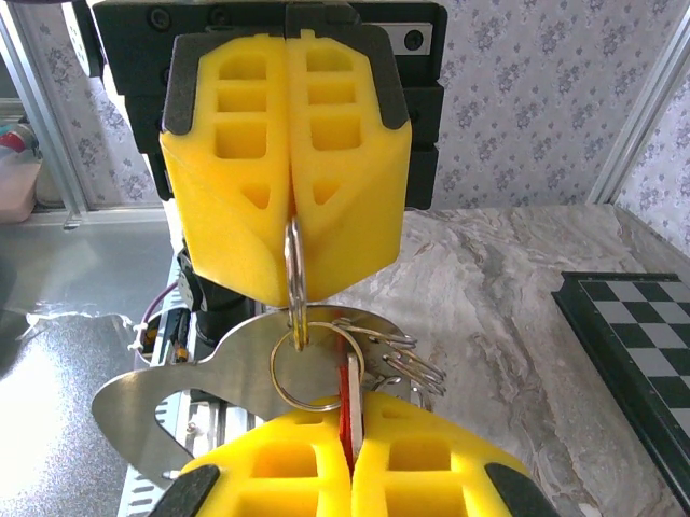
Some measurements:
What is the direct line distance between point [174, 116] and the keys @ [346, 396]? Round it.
7 cm

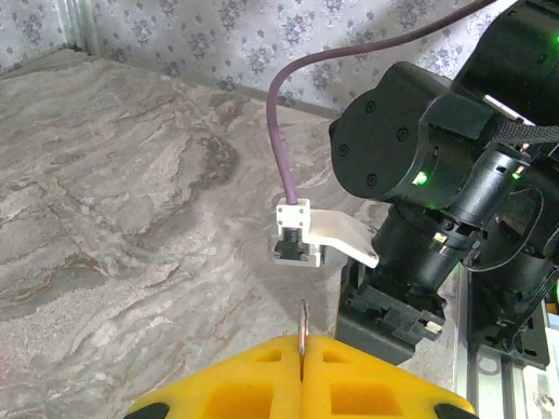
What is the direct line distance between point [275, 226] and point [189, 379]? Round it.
40 cm

